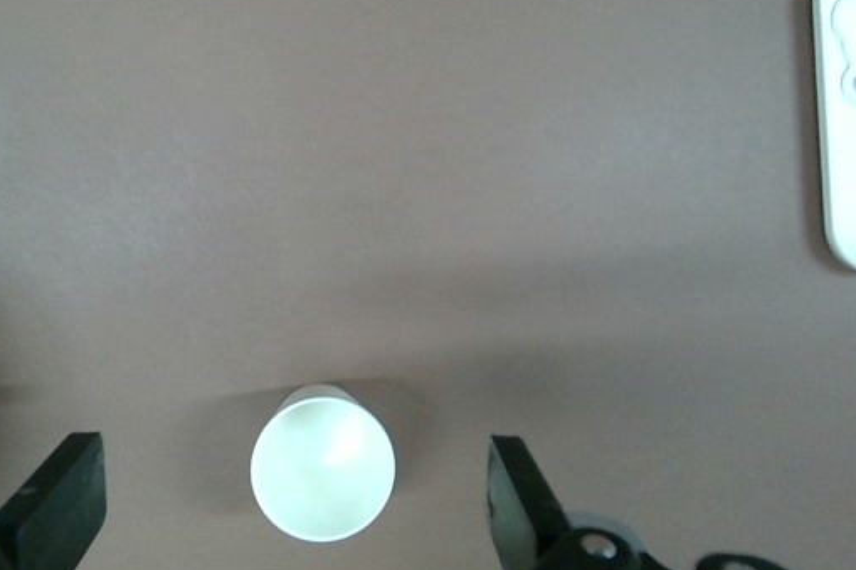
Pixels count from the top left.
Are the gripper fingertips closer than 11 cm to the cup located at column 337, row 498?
No
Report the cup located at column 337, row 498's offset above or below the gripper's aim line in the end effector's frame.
10.5 cm down
